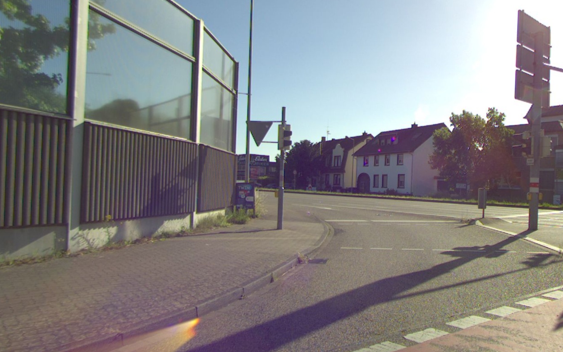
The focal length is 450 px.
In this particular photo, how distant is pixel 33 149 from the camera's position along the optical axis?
24.7ft

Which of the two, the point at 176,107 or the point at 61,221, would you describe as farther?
the point at 176,107

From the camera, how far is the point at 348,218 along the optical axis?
17053 mm

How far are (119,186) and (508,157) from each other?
161 feet

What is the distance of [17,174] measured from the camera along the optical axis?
7369mm

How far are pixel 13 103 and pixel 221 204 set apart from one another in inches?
282

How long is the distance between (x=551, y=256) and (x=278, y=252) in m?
5.53

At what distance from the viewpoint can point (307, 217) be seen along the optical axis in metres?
16.4

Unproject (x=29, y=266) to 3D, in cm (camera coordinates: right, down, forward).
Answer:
(-364, 127, 699)

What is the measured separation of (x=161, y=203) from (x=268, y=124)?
4.37 meters

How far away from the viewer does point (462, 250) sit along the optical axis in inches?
372

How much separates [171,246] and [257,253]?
1.68 m

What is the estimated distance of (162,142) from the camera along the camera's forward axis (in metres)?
10.4

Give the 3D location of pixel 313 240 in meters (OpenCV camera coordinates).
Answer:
(0.81, 1.55, 11.15)

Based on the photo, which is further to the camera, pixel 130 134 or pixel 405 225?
pixel 405 225

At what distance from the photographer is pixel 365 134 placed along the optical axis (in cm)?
7797

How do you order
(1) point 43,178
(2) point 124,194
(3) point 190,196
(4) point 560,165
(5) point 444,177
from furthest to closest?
(5) point 444,177, (4) point 560,165, (3) point 190,196, (2) point 124,194, (1) point 43,178

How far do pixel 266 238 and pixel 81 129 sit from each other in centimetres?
455

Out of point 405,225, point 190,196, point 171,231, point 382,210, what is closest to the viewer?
point 171,231

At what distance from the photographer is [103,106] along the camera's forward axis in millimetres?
8914

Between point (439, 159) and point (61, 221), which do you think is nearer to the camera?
point (61, 221)

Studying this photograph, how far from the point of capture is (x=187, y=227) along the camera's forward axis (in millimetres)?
11522

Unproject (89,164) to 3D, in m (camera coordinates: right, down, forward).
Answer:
(-3.36, -0.20, 8.35)
